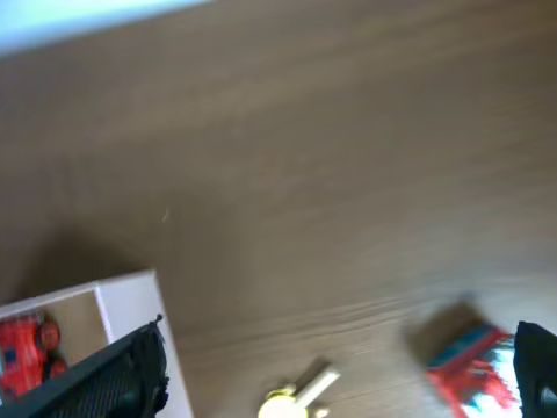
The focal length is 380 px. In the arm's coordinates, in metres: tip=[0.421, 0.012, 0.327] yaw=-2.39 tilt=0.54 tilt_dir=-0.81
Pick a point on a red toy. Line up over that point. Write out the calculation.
Red toy: at (24, 336)
Where the gripper would land: (332, 271)
Gap right in the image ≈ -0.314 m
Gap up in the image ≈ -0.065 m
Image right, in the arm's axes = (cos(yaw), sin(yaw)) = (cos(-2.39), sin(-2.39)) = (-0.731, -0.683)
Image up, in the arm's axes = (-sin(yaw), cos(yaw)) = (0.683, -0.731)
Move = gap right · image right + gap up · image up = -0.314 · (-0.731, -0.683) + (-0.065) · (0.683, -0.731) = (0.185, 0.262) m
Target = tip + move = (0.421, 0.012) + (0.185, 0.262) = (0.606, 0.274) m
Length of the move = √(0.185² + 0.262²) = 0.321 m
Lined up before moving (within 0.02 m)? 0.321 ≥ 0.02, so no
